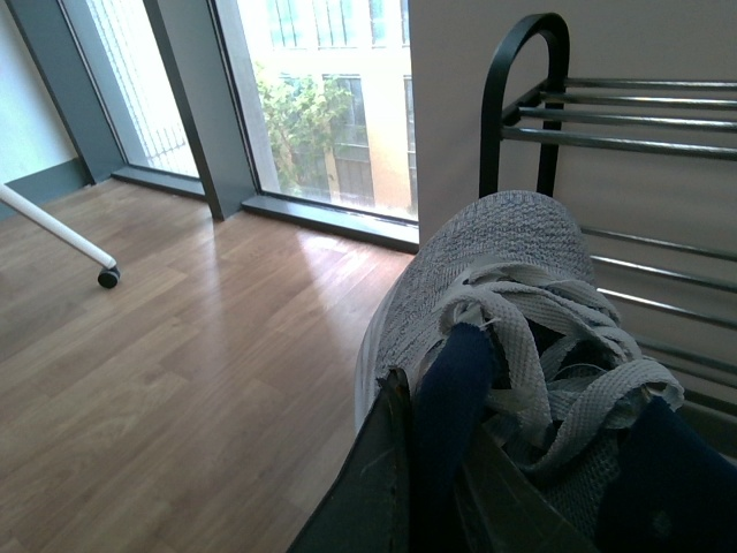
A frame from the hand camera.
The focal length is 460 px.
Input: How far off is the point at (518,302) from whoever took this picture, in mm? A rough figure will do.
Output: About 106 mm.
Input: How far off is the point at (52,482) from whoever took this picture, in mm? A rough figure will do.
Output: About 775 mm.
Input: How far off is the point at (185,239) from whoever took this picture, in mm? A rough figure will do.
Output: About 1489 mm.
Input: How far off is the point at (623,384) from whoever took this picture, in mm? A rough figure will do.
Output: About 88 mm.
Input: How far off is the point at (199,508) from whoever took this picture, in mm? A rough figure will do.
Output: About 705 mm.
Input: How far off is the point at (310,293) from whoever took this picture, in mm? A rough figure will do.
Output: About 1160 mm.
